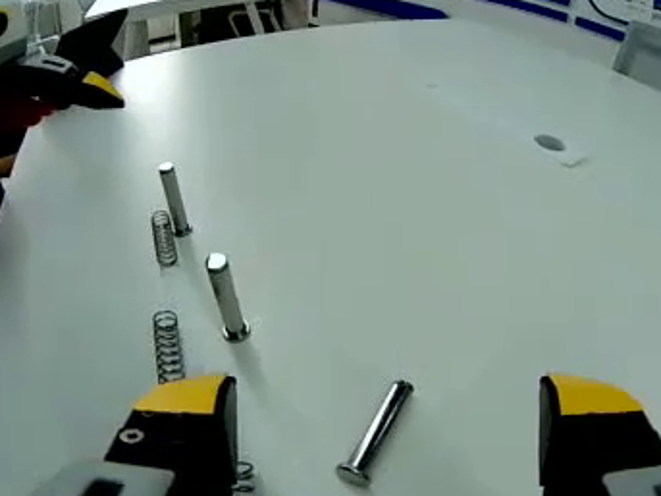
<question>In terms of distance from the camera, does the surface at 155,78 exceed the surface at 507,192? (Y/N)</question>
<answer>Y</answer>
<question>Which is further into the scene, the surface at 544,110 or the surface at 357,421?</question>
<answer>the surface at 544,110</answer>
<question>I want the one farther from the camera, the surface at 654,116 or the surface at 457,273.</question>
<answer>the surface at 654,116</answer>
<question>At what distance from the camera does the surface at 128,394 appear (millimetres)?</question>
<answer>approximately 197mm</answer>
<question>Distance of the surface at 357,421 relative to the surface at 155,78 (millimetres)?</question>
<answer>approximately 635mm</answer>
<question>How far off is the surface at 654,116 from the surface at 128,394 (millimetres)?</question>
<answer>approximately 799mm</answer>
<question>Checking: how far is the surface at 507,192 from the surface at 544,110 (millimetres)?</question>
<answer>approximately 251mm</answer>
